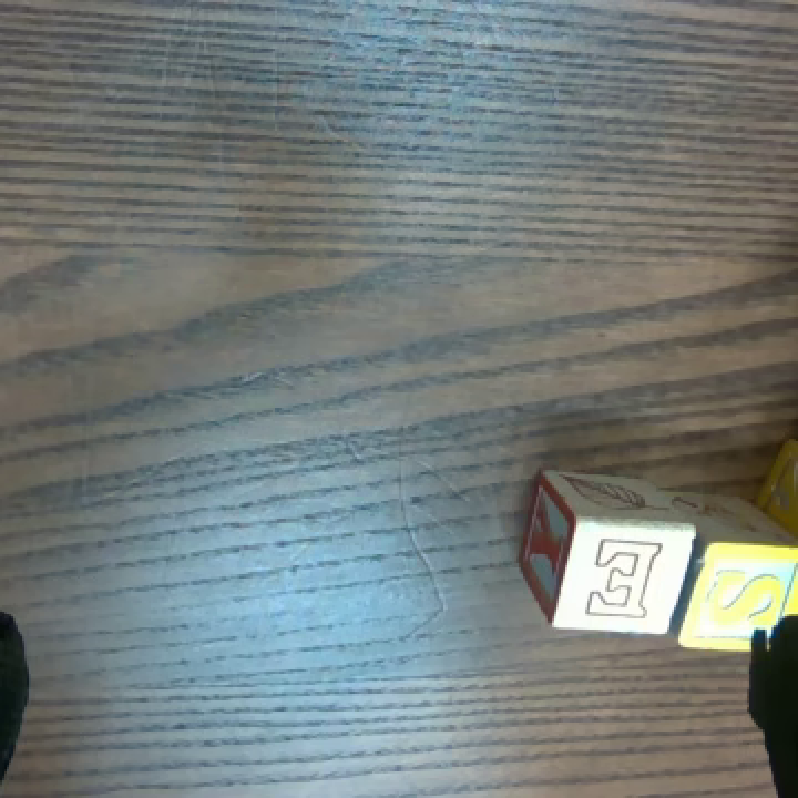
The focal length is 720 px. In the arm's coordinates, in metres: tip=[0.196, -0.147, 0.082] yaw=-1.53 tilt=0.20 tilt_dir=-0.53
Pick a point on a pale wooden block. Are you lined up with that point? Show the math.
Pale wooden block: pixel (606, 557)
Spot straight below the gripper: (339, 430)
Offset right in the image ≈ 0.060 m
Offset up in the image ≈ -0.023 m
Image right, in the arm's axes = (cos(yaw), sin(yaw)) = (cos(-1.53), sin(-1.53)) = (0.041, -0.999)
Image up, in the arm's axes = (-sin(yaw), cos(yaw)) = (0.999, 0.041)
Move = offset right × image right + offset up × image up = 0.060 × (0.041, -0.999) + (-0.023) × (0.999, 0.041) = (-0.021, -0.061) m
New position = tip + move = (0.196, -0.147) + (-0.021, -0.061) = (0.175, -0.208) m
Length of the move = √((-0.021)² + (-0.061)²) = 0.065 m
Lined up (within 0.02 m)? 0.065 ≥ 0.02, so no
